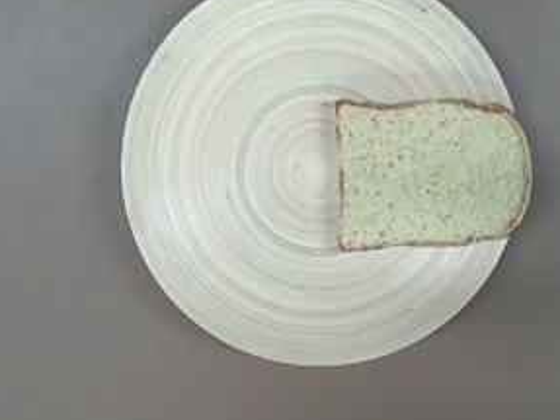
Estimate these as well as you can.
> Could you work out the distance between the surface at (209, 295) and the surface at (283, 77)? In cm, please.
I get 17.8 centimetres.
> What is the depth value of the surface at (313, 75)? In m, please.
It's 0.584 metres away.
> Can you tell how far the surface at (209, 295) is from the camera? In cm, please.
It's about 59.0 centimetres away.
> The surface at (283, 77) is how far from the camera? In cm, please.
Estimated at 58.4 centimetres.
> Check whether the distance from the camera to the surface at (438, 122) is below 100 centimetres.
Yes.
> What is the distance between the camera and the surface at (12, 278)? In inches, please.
24.5 inches from the camera.
